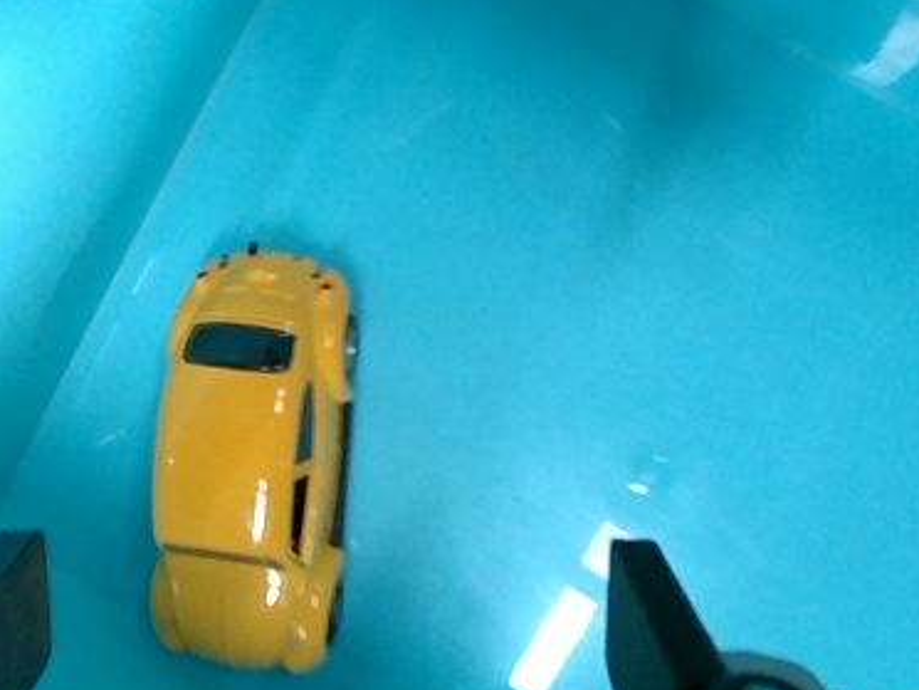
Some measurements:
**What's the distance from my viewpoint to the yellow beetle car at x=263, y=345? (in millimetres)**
228 millimetres

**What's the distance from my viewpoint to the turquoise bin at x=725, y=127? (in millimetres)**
237 millimetres

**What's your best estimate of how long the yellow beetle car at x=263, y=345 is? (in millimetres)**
101 millimetres

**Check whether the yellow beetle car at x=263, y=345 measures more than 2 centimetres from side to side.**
Yes

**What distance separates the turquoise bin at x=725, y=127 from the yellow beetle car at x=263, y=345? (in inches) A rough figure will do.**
5 inches

